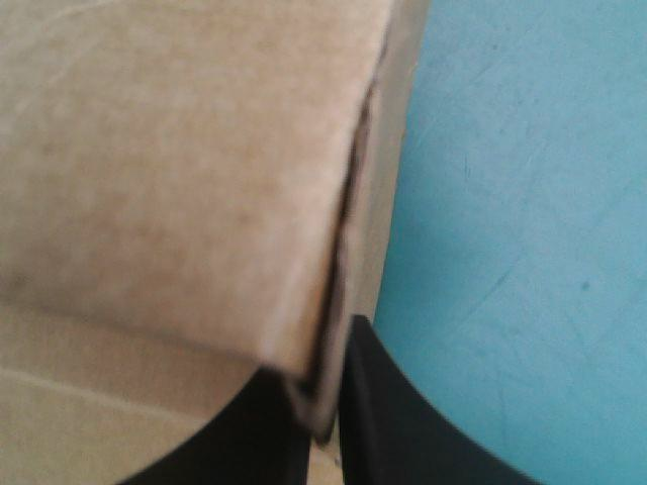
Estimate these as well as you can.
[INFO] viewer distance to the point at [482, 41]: 9.0 inches.
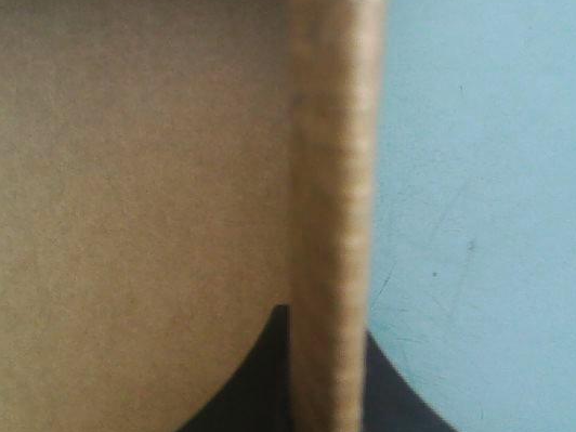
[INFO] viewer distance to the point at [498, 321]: 15.7 inches.
